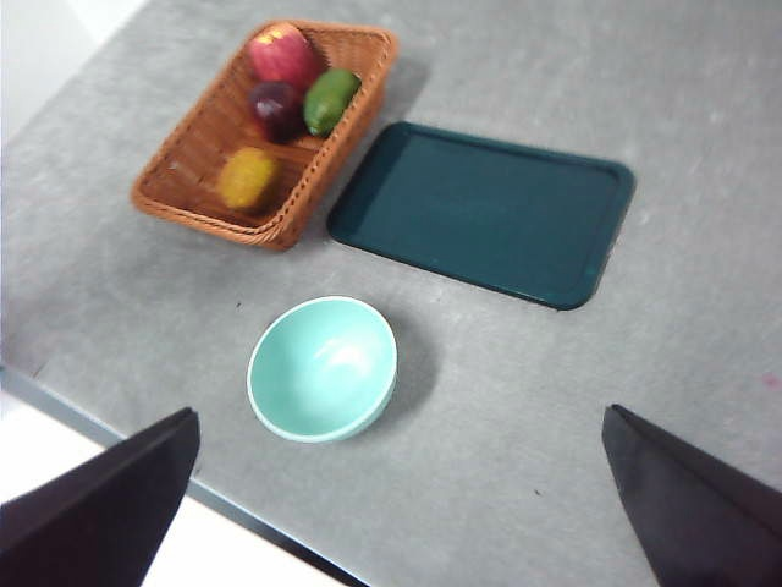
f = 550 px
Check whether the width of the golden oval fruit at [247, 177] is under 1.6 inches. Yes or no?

No.

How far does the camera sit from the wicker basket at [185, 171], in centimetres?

Close to 59.9 centimetres.

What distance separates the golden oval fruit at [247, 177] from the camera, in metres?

0.535 metres, roughly.

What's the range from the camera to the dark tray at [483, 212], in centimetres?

Close to 52.8 centimetres.

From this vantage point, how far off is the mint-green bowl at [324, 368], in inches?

Roughly 18.9 inches.

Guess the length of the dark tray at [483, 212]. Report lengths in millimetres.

It comes to about 271 millimetres.

